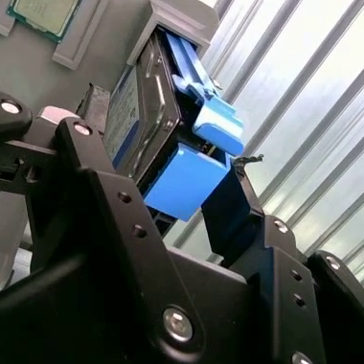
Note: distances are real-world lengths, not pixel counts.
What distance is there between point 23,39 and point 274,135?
199 millimetres

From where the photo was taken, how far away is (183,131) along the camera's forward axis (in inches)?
4.92

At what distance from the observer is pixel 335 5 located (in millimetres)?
259

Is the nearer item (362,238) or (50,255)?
(50,255)

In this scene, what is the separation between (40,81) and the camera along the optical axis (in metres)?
0.255

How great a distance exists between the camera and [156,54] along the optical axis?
18.8 centimetres

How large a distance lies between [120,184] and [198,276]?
28 millimetres

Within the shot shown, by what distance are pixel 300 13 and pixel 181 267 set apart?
23.0 centimetres

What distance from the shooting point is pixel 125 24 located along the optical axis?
24.1 cm

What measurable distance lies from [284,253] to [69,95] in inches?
8.18

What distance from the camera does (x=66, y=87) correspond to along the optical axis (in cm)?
25.9

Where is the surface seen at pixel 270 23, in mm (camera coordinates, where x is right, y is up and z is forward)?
(59, 107, 260)

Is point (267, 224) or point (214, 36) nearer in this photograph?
point (267, 224)

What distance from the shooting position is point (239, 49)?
0.877ft

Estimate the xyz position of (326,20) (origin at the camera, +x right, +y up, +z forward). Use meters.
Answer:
(0.096, 0.109, 0.264)

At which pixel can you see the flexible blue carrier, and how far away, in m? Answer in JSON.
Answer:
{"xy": [197, 170], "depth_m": 0.128}

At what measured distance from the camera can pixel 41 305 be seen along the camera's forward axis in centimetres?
6.2

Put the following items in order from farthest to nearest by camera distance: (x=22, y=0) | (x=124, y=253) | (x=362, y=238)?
(x=362, y=238) → (x=22, y=0) → (x=124, y=253)
